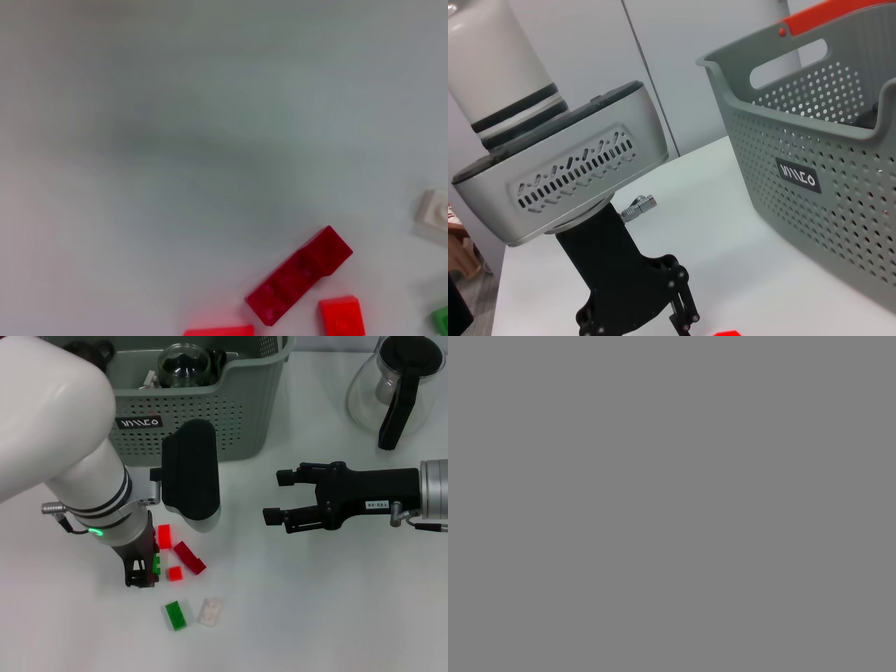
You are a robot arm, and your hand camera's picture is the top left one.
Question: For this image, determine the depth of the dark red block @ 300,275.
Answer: around 18.8 cm

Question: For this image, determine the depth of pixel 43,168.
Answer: around 21.0 cm

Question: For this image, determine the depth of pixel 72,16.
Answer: around 21.7 cm

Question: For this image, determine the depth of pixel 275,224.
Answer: around 19.9 cm

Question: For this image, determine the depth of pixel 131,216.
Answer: around 20.4 cm

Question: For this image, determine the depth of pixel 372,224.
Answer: around 19.6 cm

